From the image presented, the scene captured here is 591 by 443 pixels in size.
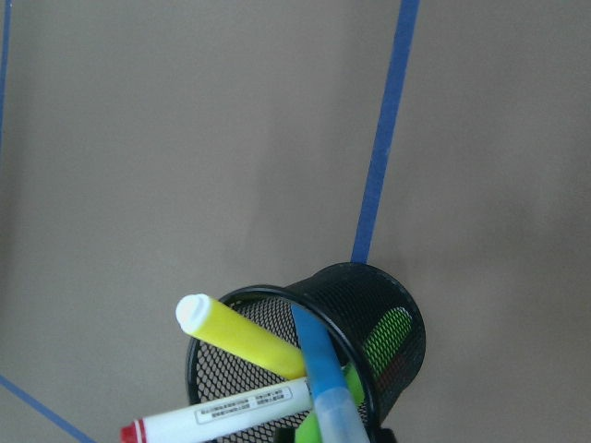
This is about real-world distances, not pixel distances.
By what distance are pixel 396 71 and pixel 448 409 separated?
7.37 inches

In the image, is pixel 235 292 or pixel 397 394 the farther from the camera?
pixel 397 394

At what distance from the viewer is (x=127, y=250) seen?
1.129 ft

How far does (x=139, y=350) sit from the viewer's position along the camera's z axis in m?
0.344

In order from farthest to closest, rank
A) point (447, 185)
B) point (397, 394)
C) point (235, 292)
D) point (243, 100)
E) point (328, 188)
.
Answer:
point (243, 100) > point (328, 188) > point (447, 185) > point (397, 394) > point (235, 292)

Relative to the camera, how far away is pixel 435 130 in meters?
0.227

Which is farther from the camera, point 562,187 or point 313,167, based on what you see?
point 313,167

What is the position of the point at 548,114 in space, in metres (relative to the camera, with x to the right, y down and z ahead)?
(0.120, -0.050, 0.202)

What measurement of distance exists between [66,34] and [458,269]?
0.370 m

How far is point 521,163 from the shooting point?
208mm

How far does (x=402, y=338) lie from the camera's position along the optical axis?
0.678ft

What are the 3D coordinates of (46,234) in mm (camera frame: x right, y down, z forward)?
(-231, 14, 395)

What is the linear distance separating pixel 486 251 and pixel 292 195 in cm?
11.7

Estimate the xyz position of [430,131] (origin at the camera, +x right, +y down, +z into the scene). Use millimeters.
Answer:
(72, -47, 228)

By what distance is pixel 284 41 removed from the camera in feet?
0.876

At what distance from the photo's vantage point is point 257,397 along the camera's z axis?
188 mm

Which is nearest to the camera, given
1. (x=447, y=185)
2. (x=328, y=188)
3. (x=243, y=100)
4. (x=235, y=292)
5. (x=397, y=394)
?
(x=235, y=292)

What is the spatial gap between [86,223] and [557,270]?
34.8 centimetres

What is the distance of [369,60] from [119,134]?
210mm

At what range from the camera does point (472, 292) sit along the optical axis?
0.222m

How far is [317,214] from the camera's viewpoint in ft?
0.860

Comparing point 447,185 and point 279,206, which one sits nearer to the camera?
point 447,185

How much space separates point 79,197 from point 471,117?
0.318 metres
